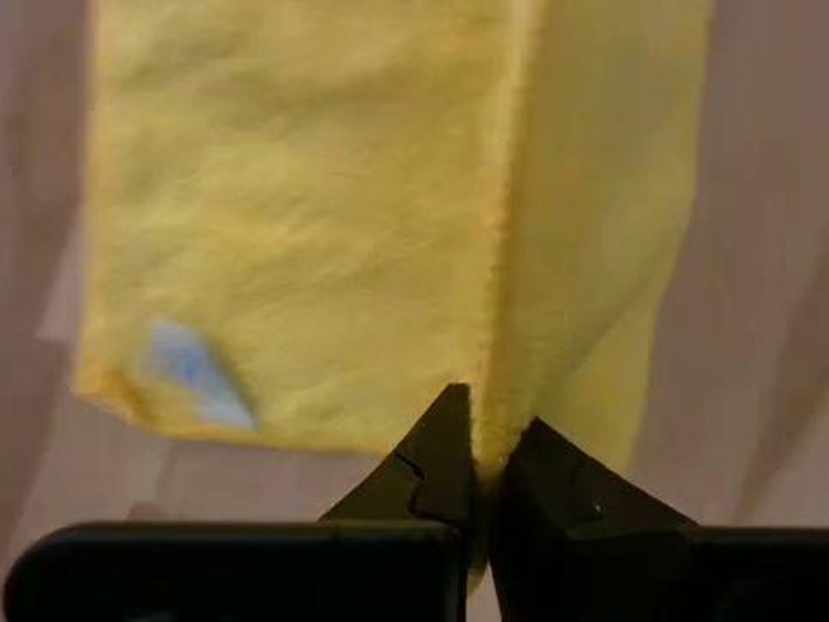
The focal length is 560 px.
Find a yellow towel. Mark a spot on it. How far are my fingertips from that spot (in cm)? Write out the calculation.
Where the fingertips would meet: pixel (483, 414), depth ≈ 11.0 cm
Yellow towel: pixel (389, 170), depth ≈ 16.7 cm
Forward = object depth - fingertip depth = 16.7 - 11.0 = 5.7 cm
Right of the fingertips ≈ -2.3 cm
Down from the fingertips ≈ -6.3 cm
Distance = √(forward² + right² + down²) = √(5.7² + (-2.3)² + (-6.3)²) = 8.8 cm
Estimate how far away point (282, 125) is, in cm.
16.5
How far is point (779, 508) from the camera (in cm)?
19.1
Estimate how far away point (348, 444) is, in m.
0.174
